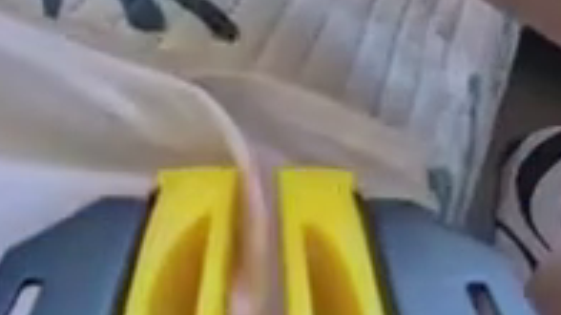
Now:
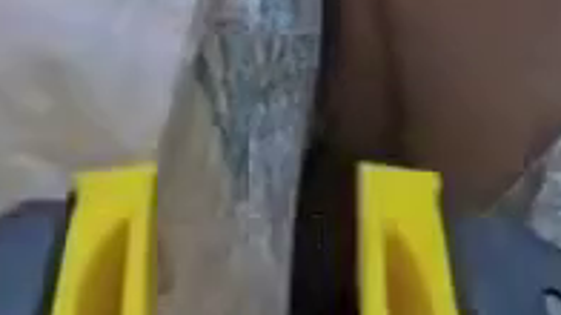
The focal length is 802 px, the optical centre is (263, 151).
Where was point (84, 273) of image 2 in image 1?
moved
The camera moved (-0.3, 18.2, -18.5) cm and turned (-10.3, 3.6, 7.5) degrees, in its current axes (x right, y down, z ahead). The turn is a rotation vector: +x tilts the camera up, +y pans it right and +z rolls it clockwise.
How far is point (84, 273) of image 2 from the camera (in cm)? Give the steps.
In image 1: it moved, so can't triangulate
Depth ≈ 9.6 cm
